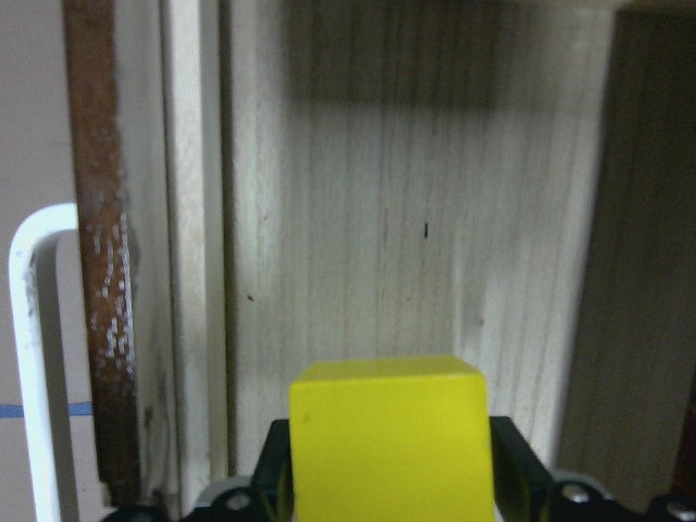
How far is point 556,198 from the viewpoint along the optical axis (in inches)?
7.27

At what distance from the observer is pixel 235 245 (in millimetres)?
174

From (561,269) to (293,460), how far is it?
12.2 cm

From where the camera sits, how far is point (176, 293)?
13.3 cm

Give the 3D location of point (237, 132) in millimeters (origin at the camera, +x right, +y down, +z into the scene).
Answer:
(-39, -41, 165)

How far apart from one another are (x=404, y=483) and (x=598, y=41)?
155 millimetres

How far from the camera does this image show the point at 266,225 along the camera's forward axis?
0.174 meters

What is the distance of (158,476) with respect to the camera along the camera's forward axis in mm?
125

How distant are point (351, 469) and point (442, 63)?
0.128m

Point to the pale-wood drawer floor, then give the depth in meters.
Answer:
(413,218), 0.180 meters

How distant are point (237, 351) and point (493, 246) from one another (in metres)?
0.100

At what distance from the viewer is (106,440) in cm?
11.0

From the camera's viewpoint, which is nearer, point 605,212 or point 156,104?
point 156,104

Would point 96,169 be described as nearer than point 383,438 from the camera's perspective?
Yes

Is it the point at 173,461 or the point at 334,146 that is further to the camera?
the point at 334,146

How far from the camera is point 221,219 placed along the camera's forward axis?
0.530ft

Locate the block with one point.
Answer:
(387, 434)

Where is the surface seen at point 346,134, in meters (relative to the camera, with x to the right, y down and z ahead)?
(-0.004, -0.042, 0.170)

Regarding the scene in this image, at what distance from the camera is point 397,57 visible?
16.6 cm
